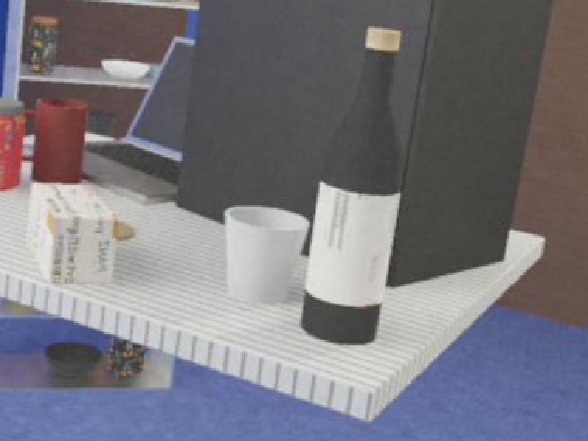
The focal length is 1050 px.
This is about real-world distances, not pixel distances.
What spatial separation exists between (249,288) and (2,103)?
0.50m

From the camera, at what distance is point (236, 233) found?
1.10 m

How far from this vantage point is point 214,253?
4.159ft

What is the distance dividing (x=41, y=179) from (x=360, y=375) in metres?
0.68

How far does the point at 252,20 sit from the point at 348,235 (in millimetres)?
427

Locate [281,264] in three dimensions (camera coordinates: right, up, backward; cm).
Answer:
(-1.3, -4.6, -110.6)

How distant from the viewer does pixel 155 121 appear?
1.77 metres

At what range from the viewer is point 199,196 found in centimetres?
142.4

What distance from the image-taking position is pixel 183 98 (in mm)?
1756

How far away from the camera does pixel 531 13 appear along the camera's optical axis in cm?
131.0

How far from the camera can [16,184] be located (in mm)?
1415

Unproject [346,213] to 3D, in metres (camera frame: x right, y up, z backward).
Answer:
(0.049, 0.007, -1.009)

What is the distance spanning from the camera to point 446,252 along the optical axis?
4.291 feet
